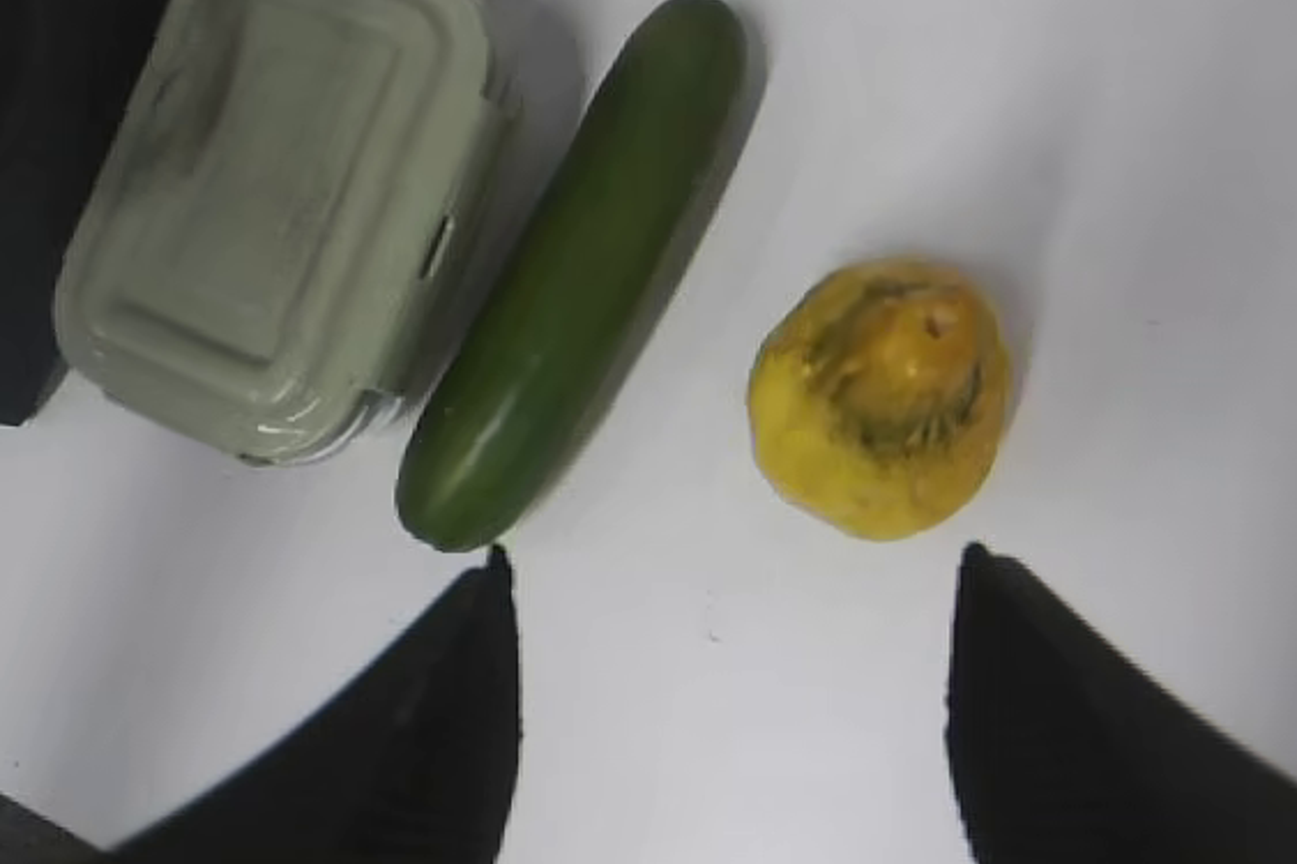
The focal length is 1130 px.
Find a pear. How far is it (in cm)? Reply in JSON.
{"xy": [881, 397], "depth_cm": 26.1}
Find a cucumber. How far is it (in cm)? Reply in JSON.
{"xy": [574, 270], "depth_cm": 31.5}
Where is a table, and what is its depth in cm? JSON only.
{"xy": [1291, 164], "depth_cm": 31.9}
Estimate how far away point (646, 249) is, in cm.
31.9
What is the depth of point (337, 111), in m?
0.313
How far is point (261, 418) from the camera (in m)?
0.307
